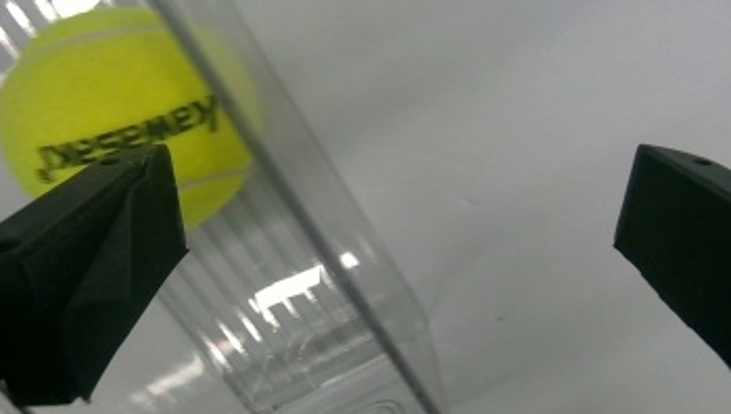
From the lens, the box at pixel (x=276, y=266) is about 7.5 inches away.
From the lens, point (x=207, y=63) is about 4.7 inches away.
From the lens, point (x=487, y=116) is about 6.7 inches away.
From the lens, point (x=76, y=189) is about 2.7 inches away.
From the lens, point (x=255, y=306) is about 7.7 inches away.
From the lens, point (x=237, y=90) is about 5.0 inches away.
